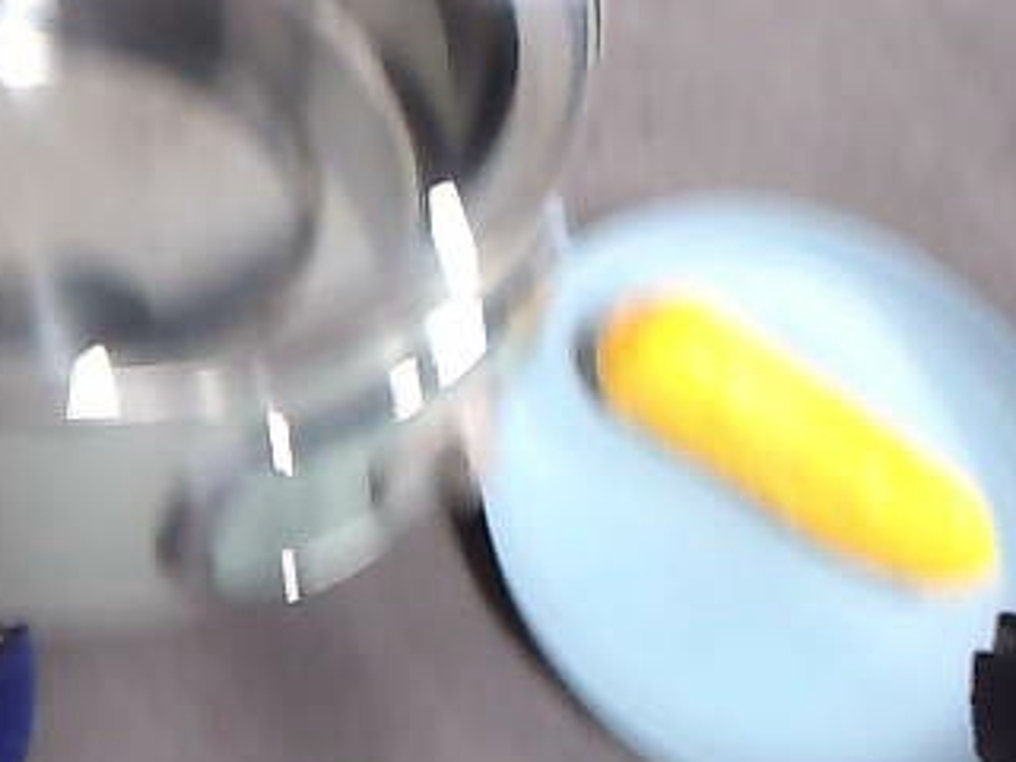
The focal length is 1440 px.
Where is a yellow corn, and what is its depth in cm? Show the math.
Pixel: (687, 373)
Opposite edges: (607, 319), (987, 573)
Apparent size = sqrt((987 - 607)^2 + (573 - 319)^2) = 457 px
Real size ≈ 13.4 cm
Depth = focal length * real size / apparent size = 1440 * 13.4 / 457 = 42.2 cm
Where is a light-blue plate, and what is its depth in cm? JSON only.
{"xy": [792, 684], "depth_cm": 41.2}
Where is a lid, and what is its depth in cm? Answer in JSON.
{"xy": [36, 17], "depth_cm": 39.9}
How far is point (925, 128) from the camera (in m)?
0.54
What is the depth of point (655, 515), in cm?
42.8
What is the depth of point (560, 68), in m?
0.33
